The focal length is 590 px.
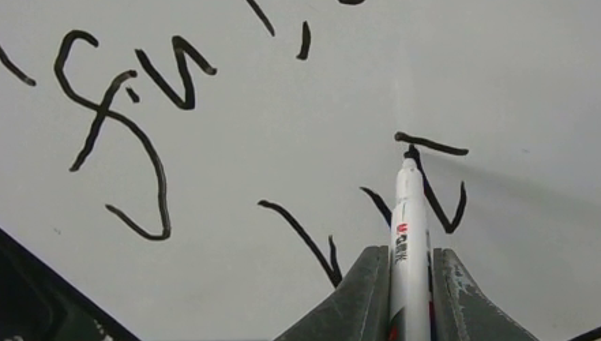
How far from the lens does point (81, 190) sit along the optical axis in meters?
0.22

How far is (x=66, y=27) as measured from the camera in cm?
18.7

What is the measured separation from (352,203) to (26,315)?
30.6 cm

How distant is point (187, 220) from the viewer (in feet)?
0.72

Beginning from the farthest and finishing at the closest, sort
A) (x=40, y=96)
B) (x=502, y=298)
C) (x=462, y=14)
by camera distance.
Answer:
(x=502, y=298), (x=40, y=96), (x=462, y=14)

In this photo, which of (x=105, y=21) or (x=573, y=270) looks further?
(x=573, y=270)

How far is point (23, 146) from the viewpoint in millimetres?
210

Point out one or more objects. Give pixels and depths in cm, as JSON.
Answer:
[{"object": "marker", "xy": [410, 229], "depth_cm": 14.5}]

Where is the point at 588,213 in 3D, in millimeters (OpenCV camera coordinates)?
(103, 16, 198)

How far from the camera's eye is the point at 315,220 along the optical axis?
213 millimetres

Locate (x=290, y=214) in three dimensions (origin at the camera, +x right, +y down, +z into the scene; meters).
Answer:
(-0.002, 0.016, 0.213)

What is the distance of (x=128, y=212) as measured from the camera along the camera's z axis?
220mm

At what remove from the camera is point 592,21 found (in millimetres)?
162

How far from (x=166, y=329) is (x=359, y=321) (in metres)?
0.17

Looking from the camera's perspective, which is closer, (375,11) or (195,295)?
(375,11)

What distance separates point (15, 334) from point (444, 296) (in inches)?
15.59

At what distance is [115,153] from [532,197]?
0.14 m

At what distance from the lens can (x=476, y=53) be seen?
173 millimetres
